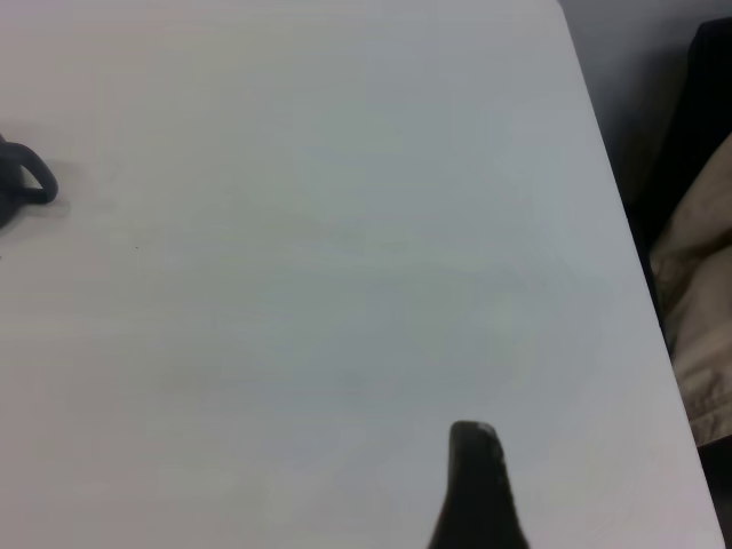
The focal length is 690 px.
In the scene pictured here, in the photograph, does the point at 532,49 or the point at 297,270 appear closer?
the point at 297,270

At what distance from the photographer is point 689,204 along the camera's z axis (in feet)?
2.812

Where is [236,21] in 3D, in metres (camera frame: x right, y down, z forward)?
(-0.124, -0.262, 0.706)

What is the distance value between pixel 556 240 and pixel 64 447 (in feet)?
1.319

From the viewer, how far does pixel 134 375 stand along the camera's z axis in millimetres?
499

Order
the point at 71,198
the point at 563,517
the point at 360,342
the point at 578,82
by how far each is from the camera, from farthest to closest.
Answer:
the point at 578,82 → the point at 71,198 → the point at 360,342 → the point at 563,517

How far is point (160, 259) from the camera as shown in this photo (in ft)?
1.815

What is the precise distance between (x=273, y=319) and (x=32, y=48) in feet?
1.250

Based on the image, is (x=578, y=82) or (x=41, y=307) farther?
(x=578, y=82)

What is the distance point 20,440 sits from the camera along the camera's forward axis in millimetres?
472

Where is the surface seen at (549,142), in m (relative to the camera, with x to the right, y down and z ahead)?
(0.172, -0.125, 0.634)

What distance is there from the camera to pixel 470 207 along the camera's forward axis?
1.940ft

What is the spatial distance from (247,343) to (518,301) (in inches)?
8.32

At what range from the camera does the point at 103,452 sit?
470mm

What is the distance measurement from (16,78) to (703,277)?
74.6 centimetres

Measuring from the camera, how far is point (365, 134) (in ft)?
2.075

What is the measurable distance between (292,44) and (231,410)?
1.262ft

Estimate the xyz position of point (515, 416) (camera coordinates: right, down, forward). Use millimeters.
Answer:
(110, 96, 492)

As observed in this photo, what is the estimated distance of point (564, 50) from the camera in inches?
27.56

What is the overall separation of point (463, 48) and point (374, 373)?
0.367 metres

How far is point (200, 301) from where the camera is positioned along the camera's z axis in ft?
1.752

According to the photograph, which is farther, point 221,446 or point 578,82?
point 578,82

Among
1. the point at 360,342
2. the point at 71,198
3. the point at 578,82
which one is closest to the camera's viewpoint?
the point at 360,342
